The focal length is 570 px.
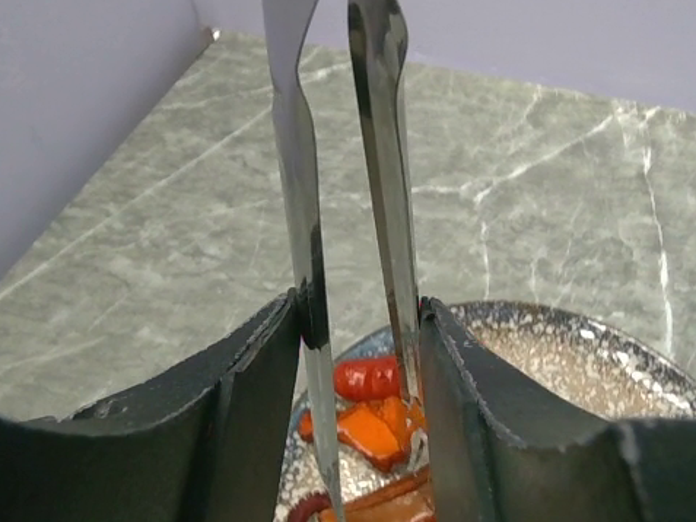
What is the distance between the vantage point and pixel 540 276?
0.400 m

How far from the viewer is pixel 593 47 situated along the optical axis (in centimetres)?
48.0

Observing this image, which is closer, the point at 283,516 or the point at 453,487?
the point at 453,487

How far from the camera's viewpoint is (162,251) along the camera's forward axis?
0.446 metres

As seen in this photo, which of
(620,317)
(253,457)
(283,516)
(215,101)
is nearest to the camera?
(253,457)

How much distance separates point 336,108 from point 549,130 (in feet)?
0.631

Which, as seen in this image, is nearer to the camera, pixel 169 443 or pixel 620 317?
pixel 169 443

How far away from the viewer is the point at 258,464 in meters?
0.106

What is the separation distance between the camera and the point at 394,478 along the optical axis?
0.319 meters

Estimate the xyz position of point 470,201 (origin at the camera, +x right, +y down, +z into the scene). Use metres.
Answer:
(0.097, -0.047, 0.446)

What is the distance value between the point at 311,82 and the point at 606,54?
0.891ft

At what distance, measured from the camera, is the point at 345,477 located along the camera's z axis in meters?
0.324

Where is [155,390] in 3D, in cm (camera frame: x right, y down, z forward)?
(-2.8, 1.9, 8.7)

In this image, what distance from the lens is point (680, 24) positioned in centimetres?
43.8

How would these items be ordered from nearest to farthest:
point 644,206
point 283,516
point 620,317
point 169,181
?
1. point 283,516
2. point 620,317
3. point 644,206
4. point 169,181

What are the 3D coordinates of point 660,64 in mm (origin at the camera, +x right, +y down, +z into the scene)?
(269, -169, 468)

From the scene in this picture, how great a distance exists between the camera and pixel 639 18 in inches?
17.61

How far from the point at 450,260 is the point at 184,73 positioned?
0.345 m

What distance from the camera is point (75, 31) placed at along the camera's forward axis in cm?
48.8

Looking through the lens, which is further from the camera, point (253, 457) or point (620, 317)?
point (620, 317)

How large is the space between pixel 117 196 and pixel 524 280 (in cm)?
33.6

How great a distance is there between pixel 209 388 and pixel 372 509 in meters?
0.242

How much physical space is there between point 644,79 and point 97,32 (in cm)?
48.7
